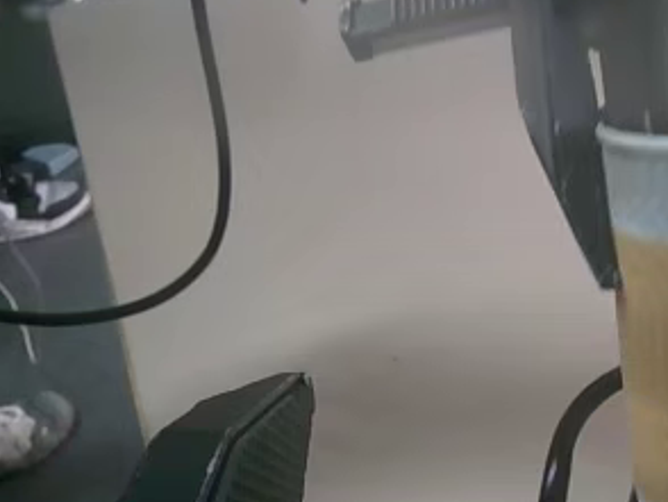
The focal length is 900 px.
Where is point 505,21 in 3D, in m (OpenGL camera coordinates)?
(0.044, 0.059, -0.230)

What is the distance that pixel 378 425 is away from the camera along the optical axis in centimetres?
37.7

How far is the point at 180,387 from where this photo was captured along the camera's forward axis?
408mm

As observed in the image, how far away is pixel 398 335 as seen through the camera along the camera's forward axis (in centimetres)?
41.7

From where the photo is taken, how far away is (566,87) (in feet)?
0.646

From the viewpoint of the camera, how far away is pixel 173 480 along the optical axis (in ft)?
0.240

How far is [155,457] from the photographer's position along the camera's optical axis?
7.7cm

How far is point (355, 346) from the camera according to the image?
41.5 cm

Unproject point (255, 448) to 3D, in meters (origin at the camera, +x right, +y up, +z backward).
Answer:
(-0.007, -0.018, -0.081)

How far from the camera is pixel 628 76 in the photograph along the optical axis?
0.196 metres

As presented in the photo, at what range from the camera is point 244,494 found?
0.076 m
